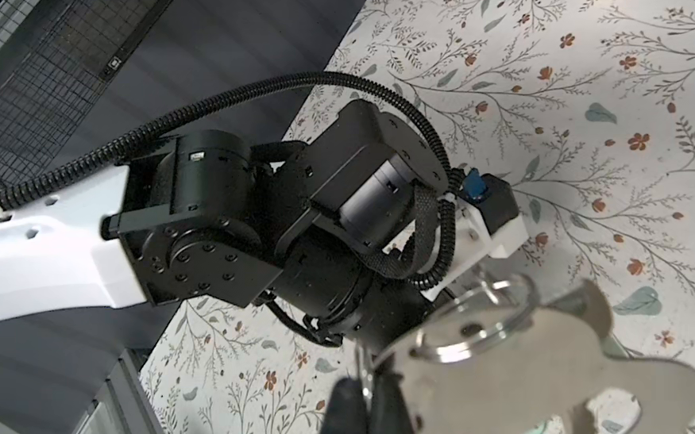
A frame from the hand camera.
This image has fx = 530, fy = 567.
From the look of it, point <38, 209> is 29 centimeters from the camera.
The segment joining point <511, 16> and point <38, 209> has a length of 51 centimeters.
The range from the camera to point <511, 16> is 59 centimeters.
